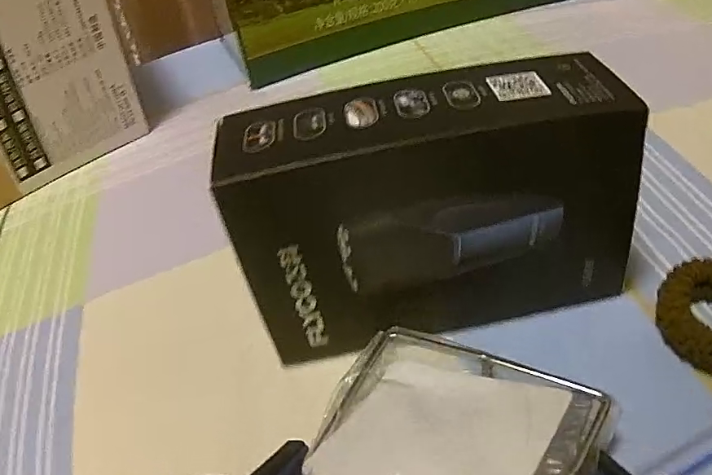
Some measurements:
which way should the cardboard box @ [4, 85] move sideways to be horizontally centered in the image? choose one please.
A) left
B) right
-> B
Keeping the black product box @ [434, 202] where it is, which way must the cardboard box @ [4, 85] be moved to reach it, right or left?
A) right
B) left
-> A
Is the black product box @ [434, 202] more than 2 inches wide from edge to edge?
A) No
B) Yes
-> B
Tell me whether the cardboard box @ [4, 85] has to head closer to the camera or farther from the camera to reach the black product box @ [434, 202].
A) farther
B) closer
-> B
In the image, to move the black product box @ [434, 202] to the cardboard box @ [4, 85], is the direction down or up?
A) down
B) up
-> B
